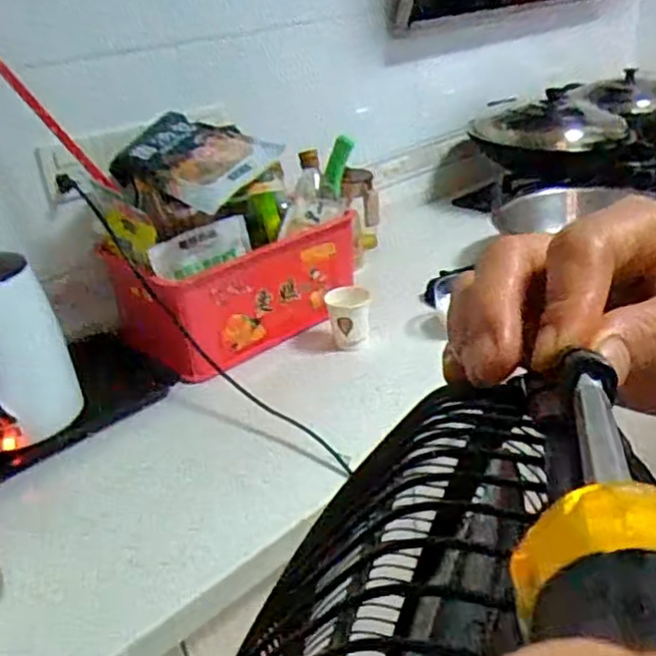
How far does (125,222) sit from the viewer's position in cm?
95.1

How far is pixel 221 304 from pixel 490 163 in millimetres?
882

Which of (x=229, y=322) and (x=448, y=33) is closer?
(x=229, y=322)

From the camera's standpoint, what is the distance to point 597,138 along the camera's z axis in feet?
4.49

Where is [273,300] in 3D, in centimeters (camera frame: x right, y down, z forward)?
(-8.5, -4.3, 104.3)

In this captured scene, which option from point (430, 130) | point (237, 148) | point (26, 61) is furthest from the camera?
point (430, 130)

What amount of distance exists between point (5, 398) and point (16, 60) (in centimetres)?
64.5

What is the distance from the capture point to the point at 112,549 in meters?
0.70

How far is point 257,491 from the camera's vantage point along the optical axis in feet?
2.56

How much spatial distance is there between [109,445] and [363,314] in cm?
40.9

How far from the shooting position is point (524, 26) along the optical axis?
160.7 cm

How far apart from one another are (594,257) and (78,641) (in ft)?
2.02

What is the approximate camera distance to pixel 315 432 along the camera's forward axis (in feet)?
2.76

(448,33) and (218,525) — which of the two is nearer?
(218,525)

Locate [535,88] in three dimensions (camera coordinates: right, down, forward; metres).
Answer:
(0.570, -0.657, 1.828)

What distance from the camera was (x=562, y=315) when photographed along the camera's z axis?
7.05 inches

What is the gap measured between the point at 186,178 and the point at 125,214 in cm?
10.8

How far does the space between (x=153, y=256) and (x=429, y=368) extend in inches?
16.84

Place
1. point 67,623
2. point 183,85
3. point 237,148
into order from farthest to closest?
point 183,85 > point 237,148 > point 67,623

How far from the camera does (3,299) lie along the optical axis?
77.7 cm

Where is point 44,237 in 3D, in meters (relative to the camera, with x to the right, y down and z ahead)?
(-0.434, -0.138, 1.022)

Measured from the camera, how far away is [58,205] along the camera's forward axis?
102.2 cm
